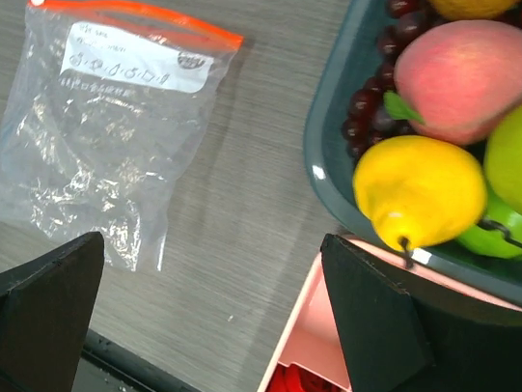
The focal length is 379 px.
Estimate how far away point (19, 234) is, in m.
0.485
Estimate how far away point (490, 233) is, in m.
0.249
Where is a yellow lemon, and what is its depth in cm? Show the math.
Position in the image: (419, 188)
Endpoints: (403, 136), (436, 244)
Size in the image = sqrt((436 - 403)^2 + (244 - 136)^2) = 113 px
Physical size ≈ 7.0 cm
Depth = focal length * physical size / size in the image = 379 * 7.0 / 113 = 23.5 cm
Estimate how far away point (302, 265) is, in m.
0.369
